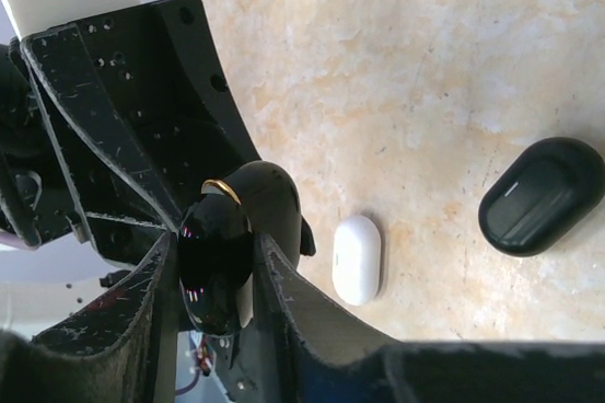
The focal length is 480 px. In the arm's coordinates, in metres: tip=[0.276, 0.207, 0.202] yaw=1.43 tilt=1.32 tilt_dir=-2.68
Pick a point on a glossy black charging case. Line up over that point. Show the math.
Glossy black charging case: pixel (546, 193)
Spot straight below the gripper: (545, 229)
Gap right in the picture: about 0.003 m
Gap up in the picture: about 0.018 m
Picture right, in the arm's axes = (cos(yaw), sin(yaw)) = (cos(1.43), sin(1.43)) = (0.140, 0.990)
Picture up, in the arm's axes = (-sin(yaw), cos(yaw)) = (-0.990, 0.140)
Move = gap right * picture right + gap up * picture up = 0.003 * (0.140, 0.990) + 0.018 * (-0.990, 0.140) = (-0.017, 0.005) m
Target = tip + move = (0.276, 0.207) + (-0.017, 0.005) = (0.259, 0.212) m
Length of the move = sqrt((-0.017)^2 + 0.005^2) = 0.018 m
Lined up to begin with (within 0.02 m)? 0.018 < 0.02, so yes
